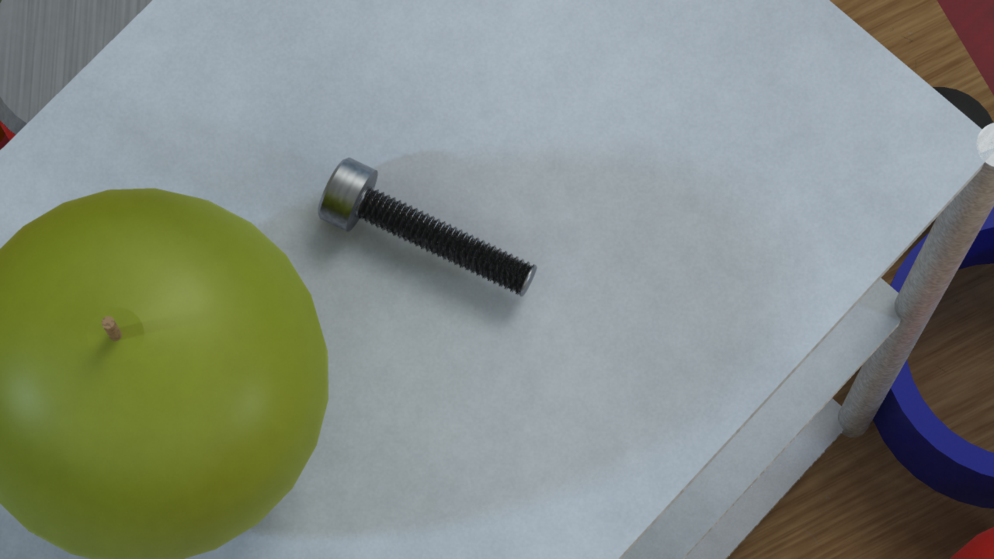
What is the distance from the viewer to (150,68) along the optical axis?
0.640 metres

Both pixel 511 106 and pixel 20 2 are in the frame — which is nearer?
pixel 511 106

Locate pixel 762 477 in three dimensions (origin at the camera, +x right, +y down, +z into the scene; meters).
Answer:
(0.087, 0.065, 0.914)

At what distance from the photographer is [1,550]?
0.612 m

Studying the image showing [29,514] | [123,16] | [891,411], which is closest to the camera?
[29,514]

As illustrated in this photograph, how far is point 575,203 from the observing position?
63.0cm

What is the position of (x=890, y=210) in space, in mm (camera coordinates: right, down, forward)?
(88, -15, 629)

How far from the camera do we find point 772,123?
0.635 metres

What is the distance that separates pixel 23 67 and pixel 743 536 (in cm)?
27.6

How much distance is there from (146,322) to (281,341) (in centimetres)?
2.9

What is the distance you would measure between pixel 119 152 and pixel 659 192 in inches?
4.82

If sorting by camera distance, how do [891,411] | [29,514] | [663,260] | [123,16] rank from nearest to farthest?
[29,514]
[663,260]
[123,16]
[891,411]

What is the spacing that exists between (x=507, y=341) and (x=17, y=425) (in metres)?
0.120

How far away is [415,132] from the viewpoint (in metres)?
0.635

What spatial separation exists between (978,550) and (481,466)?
28.7 cm

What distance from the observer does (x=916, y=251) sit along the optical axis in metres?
0.889

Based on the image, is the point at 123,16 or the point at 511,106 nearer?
the point at 511,106

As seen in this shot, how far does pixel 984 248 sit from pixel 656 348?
12.66 inches

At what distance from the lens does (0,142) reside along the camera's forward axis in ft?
3.128

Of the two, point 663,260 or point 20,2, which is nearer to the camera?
point 663,260

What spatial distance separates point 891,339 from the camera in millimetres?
796

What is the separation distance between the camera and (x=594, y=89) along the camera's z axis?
637mm

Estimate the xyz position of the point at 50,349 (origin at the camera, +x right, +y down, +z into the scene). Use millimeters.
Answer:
(-88, 14, 550)
